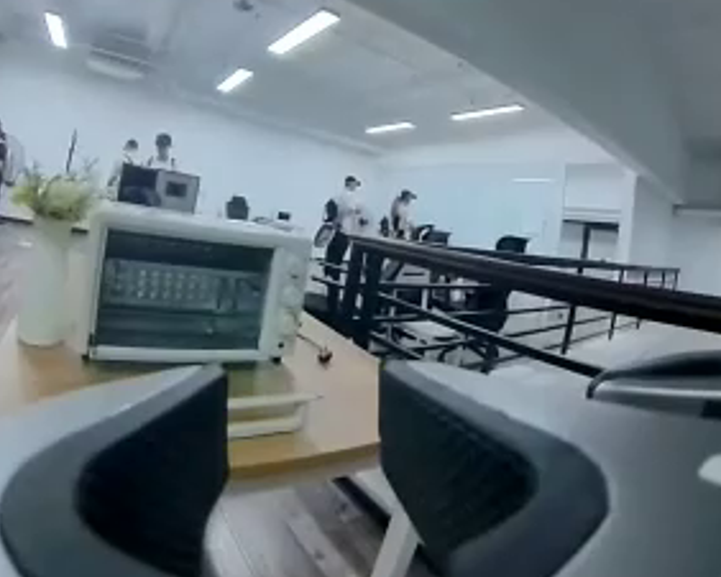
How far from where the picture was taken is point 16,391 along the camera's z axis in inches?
16.59

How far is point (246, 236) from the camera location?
648 mm

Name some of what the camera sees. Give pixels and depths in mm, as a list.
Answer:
- white toaster oven [185,287]: 637 mm

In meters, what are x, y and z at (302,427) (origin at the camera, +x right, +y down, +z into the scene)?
(-0.080, 0.204, 0.566)

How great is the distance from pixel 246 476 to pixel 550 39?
2.823 metres

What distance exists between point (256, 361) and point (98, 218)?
1.265ft

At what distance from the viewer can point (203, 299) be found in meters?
0.654

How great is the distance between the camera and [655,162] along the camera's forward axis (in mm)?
3963

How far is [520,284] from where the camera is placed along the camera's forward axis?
3.482ft

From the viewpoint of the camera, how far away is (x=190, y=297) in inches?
25.23

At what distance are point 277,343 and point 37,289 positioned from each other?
0.432 m

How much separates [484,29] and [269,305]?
1.887m

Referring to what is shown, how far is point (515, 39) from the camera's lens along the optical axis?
186.3cm

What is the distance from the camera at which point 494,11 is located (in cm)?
171.4

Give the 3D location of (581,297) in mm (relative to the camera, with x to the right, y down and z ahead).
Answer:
(545, 42, 923)
